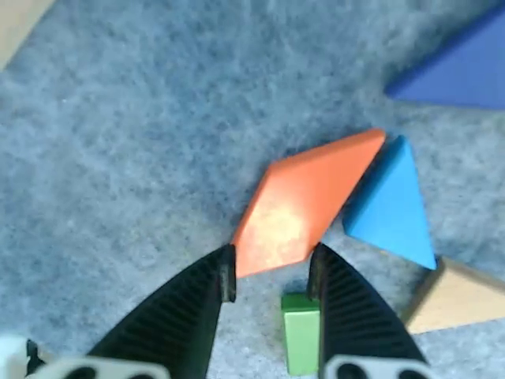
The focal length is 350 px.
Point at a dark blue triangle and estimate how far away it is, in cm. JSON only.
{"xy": [461, 71], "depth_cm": 9.0}
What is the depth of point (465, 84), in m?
0.091
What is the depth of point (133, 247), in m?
0.132
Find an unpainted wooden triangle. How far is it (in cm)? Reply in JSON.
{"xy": [454, 300], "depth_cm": 12.0}
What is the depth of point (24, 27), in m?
0.099
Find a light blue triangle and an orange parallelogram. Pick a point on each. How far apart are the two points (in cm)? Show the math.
Light blue triangle: at (390, 208), depth: about 10.8 cm
Orange parallelogram: at (304, 205), depth: about 11.3 cm
Difference in the image plane: about 2.6 cm
Depth difference = 11.3 - 10.8 = 0.5 cm
Total distance = sqrt(difference in the image plane^2 + depth difference^2) = sqrt(2.6^2 + 0.5^2) = 2.6 cm
